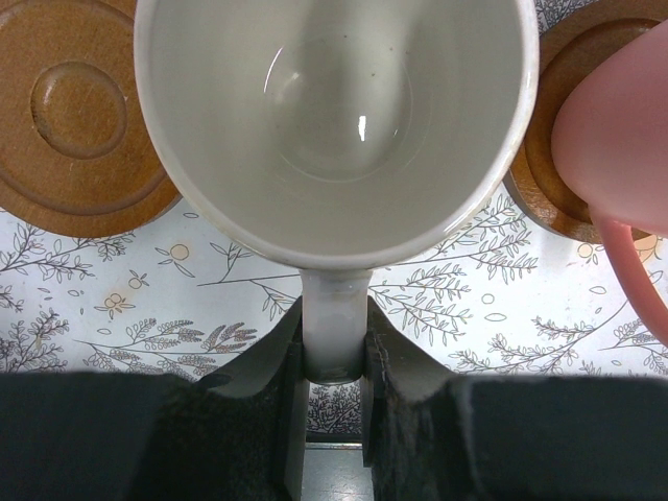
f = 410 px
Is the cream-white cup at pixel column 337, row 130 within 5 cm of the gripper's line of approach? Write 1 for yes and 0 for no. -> 1
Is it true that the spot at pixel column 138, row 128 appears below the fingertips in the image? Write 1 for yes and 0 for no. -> 0
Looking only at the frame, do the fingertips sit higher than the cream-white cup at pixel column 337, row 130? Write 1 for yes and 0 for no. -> 0
